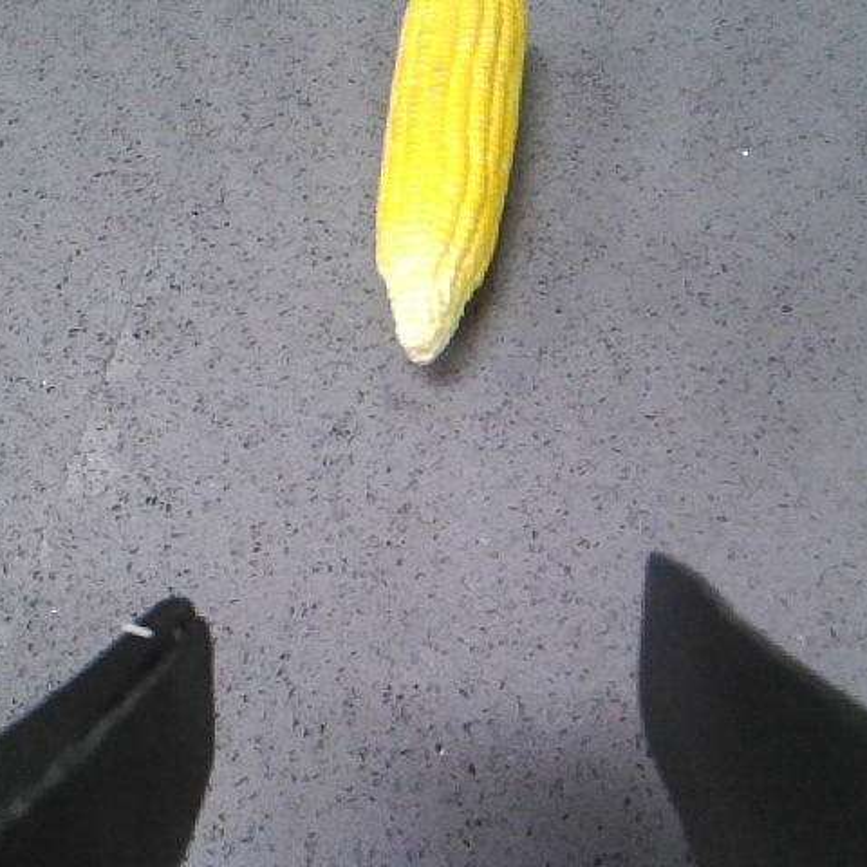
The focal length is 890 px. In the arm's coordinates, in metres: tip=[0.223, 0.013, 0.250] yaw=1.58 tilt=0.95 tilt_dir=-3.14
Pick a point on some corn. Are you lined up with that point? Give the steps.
Corn: at (450, 130)
Where the gripper would land, going straight down: (438, 836)
Error right in the image ≈ 0.011 m
Error up in the image ≈ 0.216 m
Image right, in the arm's axes = (cos(yaw), sin(yaw)) = (cos(1.58), sin(1.58)) = (-0.009, 1.000)
Image up, in the arm's axes = (-sin(yaw), cos(yaw)) = (-1.000, -0.009)
Move = error right × image right + error up × image up = 0.011 × (-0.009, 1.000) + 0.216 × (-1.000, -0.009) = (-0.216, 0.009) m
Goal = tip + move = (0.223, 0.013) + (-0.216, 0.009) = (0.007, 0.022) m
Distance to move = √((-0.216)² + 0.009²) = 0.216 m
Lined up (within 0.02 m)? 0.216 ≥ 0.02, so no
